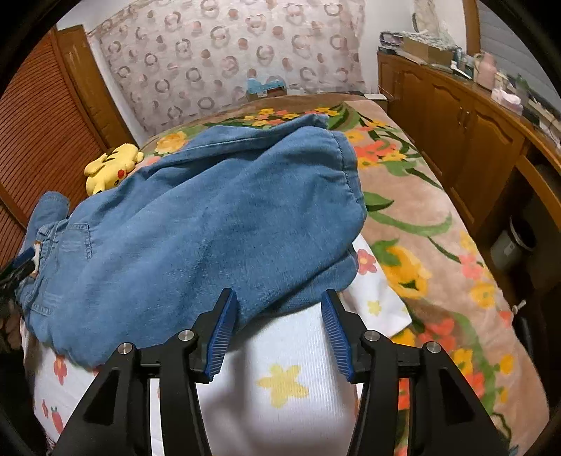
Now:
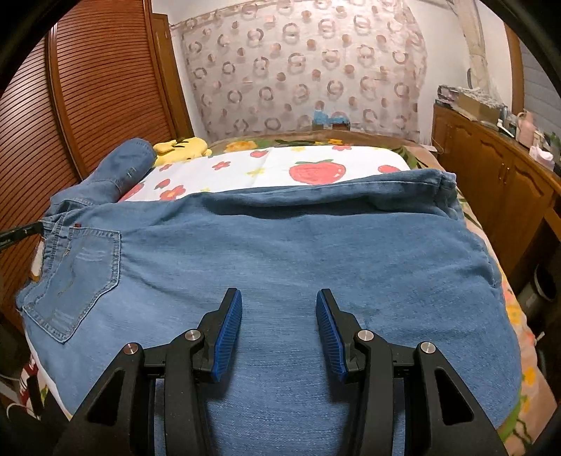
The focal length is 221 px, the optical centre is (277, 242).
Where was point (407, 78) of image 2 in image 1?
[344, 29]
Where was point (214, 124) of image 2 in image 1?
[148, 118]
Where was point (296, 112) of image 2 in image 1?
[228, 86]
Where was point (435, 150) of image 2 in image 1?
[384, 98]
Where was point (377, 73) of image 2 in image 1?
[309, 30]
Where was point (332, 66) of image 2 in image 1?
[259, 31]
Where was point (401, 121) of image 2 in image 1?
[342, 74]
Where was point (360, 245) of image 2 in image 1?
hidden
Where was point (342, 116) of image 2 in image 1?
[277, 79]
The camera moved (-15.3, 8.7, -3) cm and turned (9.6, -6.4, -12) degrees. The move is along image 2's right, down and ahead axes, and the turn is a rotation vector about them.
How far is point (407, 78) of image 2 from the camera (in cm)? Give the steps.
Same point in image 1: (344, 29)
Lens distortion: too large to triangulate
Estimated depth ≈ 124.6 cm
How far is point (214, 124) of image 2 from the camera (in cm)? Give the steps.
Same point in image 1: (148, 118)
Lens distortion: too large to triangulate
Estimated depth ≈ 202.2 cm
